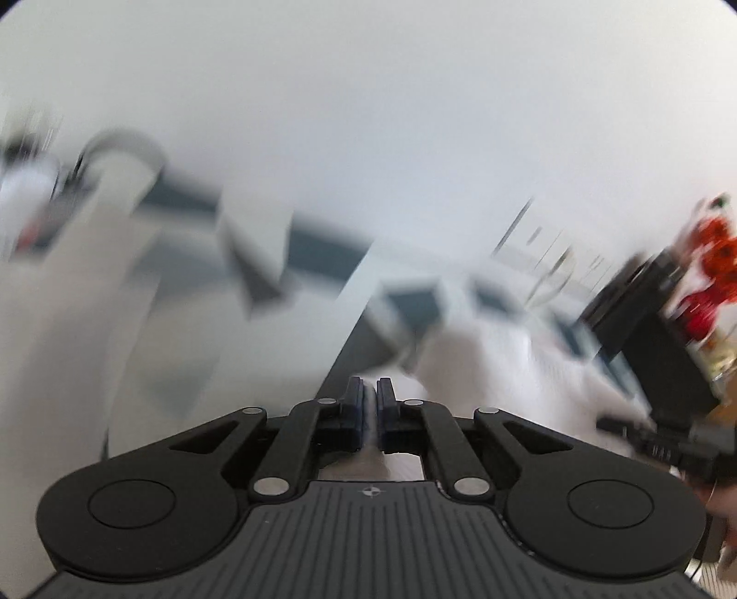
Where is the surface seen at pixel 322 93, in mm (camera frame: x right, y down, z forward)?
(-54, -246, 343)

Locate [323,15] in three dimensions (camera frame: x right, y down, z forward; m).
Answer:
(-0.051, -0.321, 0.276)

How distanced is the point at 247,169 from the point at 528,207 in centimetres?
41.0

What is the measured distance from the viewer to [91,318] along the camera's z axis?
194 millimetres

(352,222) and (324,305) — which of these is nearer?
(324,305)

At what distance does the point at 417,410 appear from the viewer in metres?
0.103

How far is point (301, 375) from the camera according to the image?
254 millimetres

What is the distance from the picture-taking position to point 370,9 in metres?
0.277

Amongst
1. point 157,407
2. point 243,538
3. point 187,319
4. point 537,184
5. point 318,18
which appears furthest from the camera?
point 537,184

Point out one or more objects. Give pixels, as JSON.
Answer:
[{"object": "white fabric", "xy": [461, 364]}]

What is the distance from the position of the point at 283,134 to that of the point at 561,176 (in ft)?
1.342

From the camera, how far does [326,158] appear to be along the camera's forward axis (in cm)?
39.9

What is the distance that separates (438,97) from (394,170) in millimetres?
114

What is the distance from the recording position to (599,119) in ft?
1.245

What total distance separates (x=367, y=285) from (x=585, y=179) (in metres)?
0.407

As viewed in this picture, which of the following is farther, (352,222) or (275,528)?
(352,222)

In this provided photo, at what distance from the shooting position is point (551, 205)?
48.0 cm

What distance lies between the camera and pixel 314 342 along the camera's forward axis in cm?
28.4
